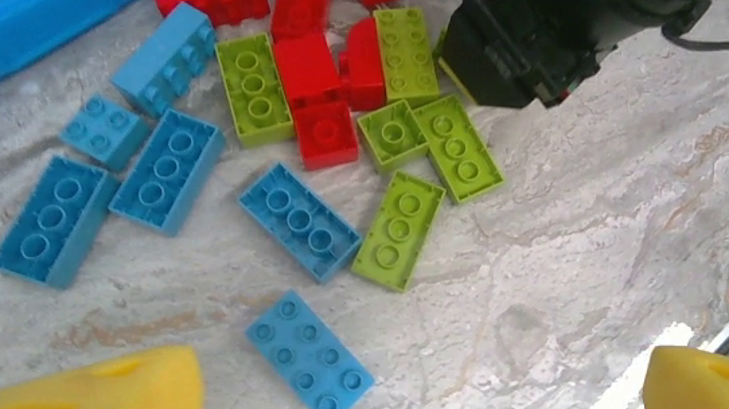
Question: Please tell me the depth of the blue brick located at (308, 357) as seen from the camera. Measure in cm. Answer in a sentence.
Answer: The blue brick located at (308, 357) has a depth from the camera of 26.0 cm.

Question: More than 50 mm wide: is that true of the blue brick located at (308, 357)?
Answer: no

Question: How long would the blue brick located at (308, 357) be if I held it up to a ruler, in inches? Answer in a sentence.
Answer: From one end to the other, the blue brick located at (308, 357) is roughly 2.5 in.

